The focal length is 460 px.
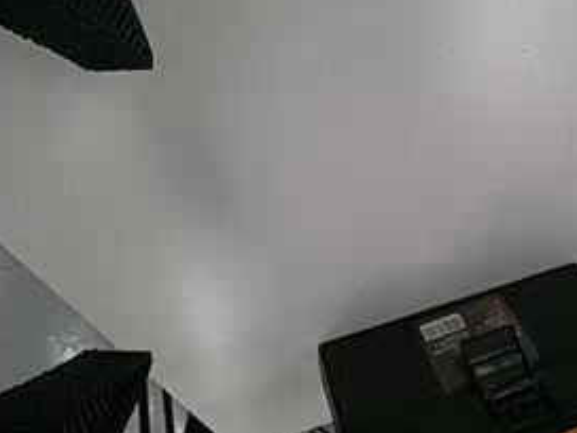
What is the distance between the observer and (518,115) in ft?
0.977

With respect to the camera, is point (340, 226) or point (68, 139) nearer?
point (68, 139)

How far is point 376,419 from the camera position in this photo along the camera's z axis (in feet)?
1.439

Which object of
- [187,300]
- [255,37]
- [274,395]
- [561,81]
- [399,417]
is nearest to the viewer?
[255,37]

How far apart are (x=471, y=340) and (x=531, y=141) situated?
22.8cm

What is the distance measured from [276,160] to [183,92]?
0.235ft

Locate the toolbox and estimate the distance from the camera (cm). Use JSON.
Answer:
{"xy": [397, 393], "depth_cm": 45.2}

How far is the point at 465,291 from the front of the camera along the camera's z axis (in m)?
0.502

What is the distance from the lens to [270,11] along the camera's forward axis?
20.3cm

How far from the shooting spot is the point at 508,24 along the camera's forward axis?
0.238 metres

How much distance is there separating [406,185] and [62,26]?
24.2 centimetres

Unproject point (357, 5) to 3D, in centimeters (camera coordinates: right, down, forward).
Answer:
(3.2, -9.8, 21.0)

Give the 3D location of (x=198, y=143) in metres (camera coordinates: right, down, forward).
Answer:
(-0.048, -0.039, 0.251)

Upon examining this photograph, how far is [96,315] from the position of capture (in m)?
0.353

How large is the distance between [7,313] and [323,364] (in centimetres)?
151.8

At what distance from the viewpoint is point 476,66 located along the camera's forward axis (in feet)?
0.837

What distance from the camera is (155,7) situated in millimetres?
191

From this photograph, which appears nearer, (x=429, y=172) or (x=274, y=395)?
(x=429, y=172)
